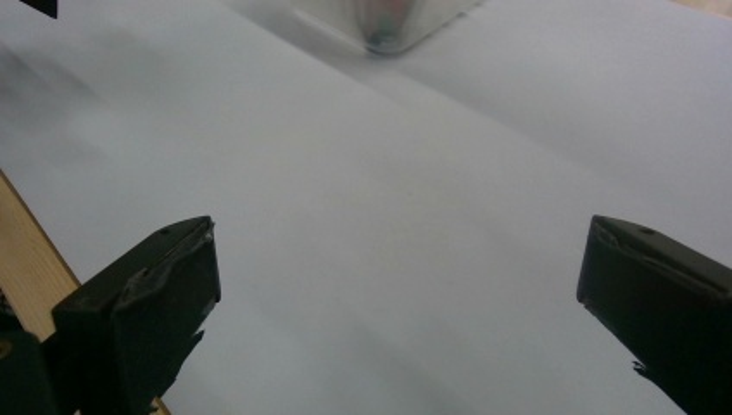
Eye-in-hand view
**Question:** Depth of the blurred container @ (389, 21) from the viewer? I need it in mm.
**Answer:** ~263 mm.

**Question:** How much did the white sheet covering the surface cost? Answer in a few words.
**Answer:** Can't tell from the photo.

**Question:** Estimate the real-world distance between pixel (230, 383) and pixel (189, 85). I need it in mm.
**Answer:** ~210 mm.

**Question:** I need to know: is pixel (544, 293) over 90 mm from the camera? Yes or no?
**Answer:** Yes.

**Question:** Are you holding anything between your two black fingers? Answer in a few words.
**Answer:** No, nothing is held.

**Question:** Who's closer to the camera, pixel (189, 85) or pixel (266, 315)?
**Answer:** Pixel (266, 315).

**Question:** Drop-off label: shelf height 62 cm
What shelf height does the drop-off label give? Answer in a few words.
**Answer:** 62 cm

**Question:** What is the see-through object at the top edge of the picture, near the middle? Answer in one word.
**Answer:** Container

